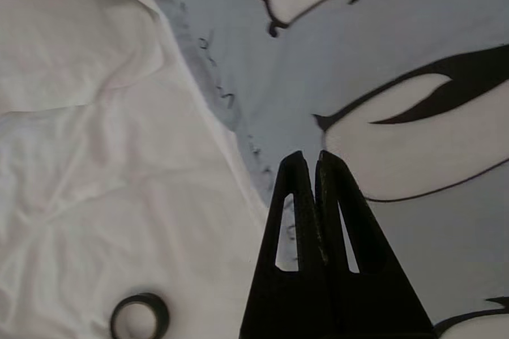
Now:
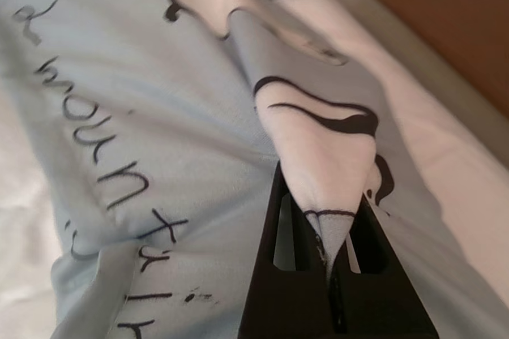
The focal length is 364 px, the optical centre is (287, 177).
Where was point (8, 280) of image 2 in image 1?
[77, 179]
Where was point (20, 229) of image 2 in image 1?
[81, 128]
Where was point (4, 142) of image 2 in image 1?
[48, 34]
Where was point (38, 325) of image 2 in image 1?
[108, 221]
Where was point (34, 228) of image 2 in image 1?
[93, 127]
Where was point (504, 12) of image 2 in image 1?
out of view
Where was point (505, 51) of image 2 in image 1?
out of view
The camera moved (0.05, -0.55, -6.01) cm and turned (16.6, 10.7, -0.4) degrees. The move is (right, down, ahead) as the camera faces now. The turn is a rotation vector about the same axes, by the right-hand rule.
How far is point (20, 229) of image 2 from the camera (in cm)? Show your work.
Match in image 1: (81, 128)
Lens distortion: small
Without the rotation = (81, 128) rotated by (-16.6, -10.7, 0.4) degrees = (-22, 233)
Disparity in x = -22 - 20 = -42 px
Pixels from centre = -22 - 287 = -309 px
Depth = (focal length × move right - pixels from centre × move ahead) / disparity = (364 × 0.05 - (-309) × (-6.01)) / (-42) = (18.2 - 1857.09) / (-42) = -1838.89 / (-42) = 43.8 cm
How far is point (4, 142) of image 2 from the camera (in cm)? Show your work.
Match in image 1: (48, 34)
Lens distortion: small
Without the rotation = (48, 34) rotated by (-16.6, -10.7, 0.4) degrees = (-39, 132)
Disparity in x = -39 - 4 = -43 px
Pixels from centre = -39 - 287 = -326 px
Depth = (focal length × move right - pixels from centre × move ahead) / disparity = (364 × 0.05 - (-326) × (-6.01)) / (-43) = (18.2 - 1959.26) / (-43) = -1941.06 / (-43) = 45.1 cm
